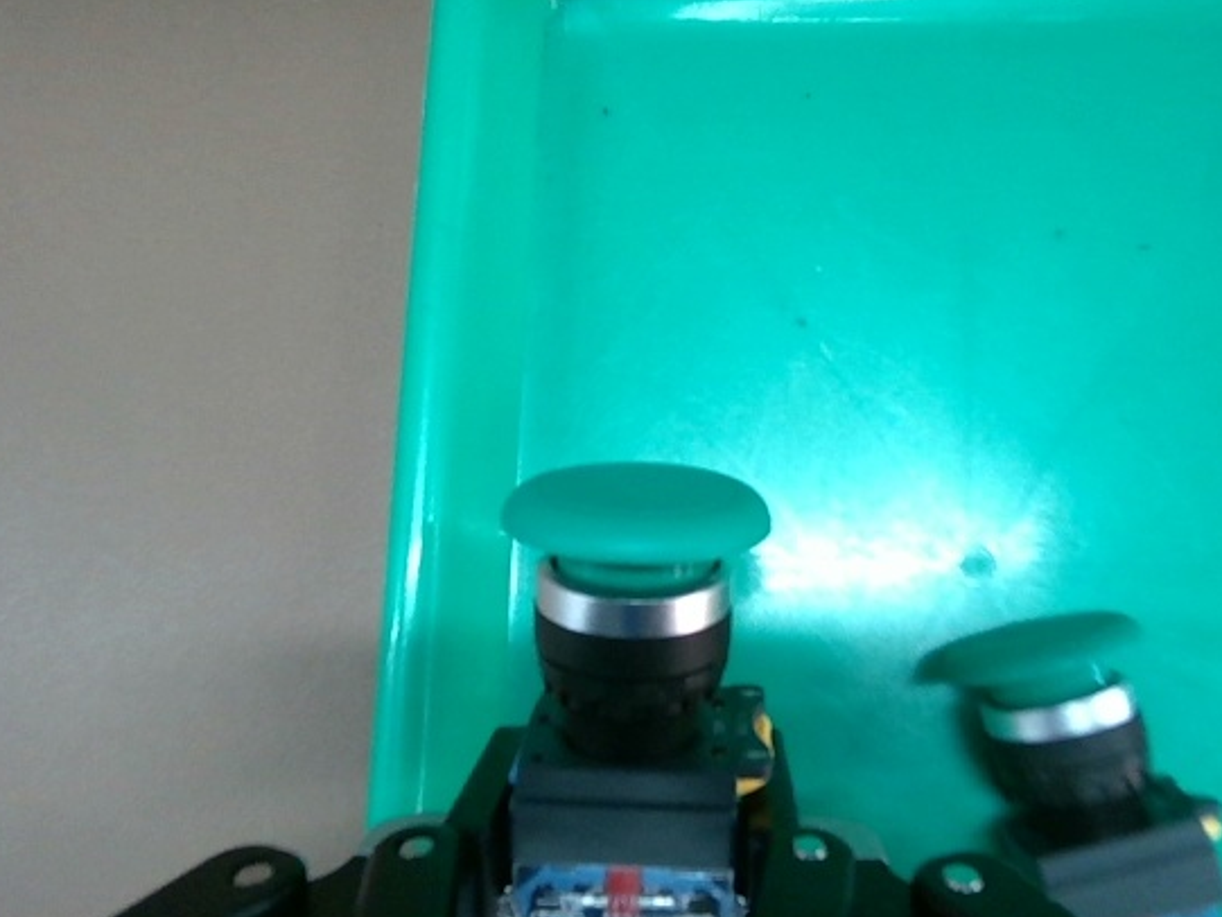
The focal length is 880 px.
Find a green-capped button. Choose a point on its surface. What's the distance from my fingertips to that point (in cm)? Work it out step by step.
Where the fingertips would meet: pixel (641, 782), depth ≈ 16.4 cm
Green-capped button: pixel (1037, 662), depth ≈ 16.7 cm
Ahead = object depth − fingertip depth = 16.7 − 16.4 = 0.3 cm
Right of the fingertips ≈ 7.6 cm
Down from the fingertips ≈ -2.2 cm
Distance = √(ahead² + right² + down²) = √(0.3² + 7.6² + (-2.2)²) = 7.9 cm
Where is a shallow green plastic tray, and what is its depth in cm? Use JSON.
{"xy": [992, 236], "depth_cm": 21.1}
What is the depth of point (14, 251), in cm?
22.6
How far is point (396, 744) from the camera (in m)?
0.174
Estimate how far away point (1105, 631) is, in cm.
17.9
